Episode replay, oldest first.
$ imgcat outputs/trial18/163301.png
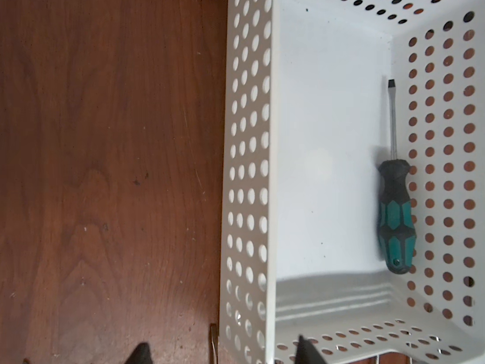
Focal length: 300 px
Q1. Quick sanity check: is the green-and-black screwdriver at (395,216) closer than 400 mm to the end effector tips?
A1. Yes.

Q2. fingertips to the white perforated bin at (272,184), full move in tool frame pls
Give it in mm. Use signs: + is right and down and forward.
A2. +25, -17, +76

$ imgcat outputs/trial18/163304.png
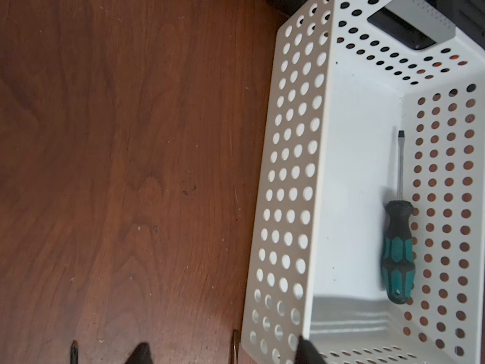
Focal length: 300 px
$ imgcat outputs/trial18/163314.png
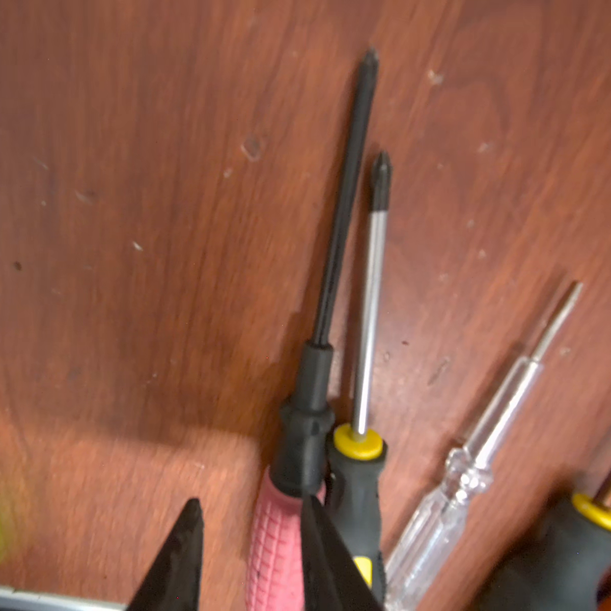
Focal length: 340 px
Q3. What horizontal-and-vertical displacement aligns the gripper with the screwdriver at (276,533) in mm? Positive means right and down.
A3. +8, +15

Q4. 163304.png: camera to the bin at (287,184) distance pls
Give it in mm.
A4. 221

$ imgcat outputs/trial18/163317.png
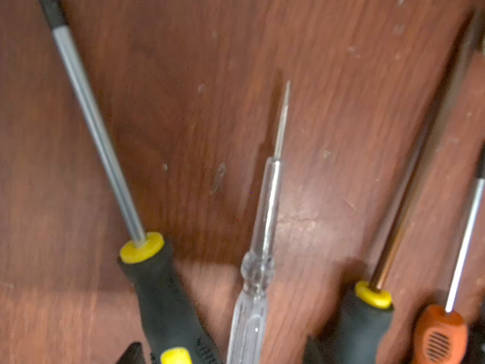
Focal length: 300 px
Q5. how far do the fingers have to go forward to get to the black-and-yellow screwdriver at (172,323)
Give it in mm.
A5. 8

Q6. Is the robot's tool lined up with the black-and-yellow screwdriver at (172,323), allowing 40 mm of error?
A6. Yes.

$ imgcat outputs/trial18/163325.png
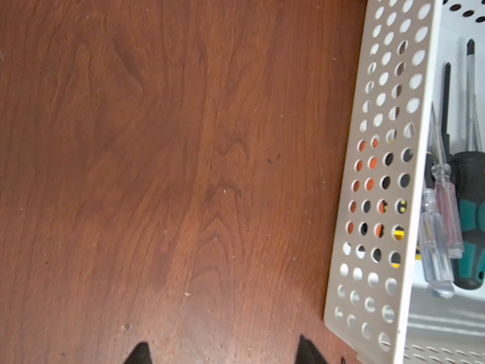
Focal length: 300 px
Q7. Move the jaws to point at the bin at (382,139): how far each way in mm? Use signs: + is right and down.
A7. +111, -20

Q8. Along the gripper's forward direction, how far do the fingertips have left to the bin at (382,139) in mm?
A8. 134

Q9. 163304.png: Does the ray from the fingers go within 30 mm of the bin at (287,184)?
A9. No.

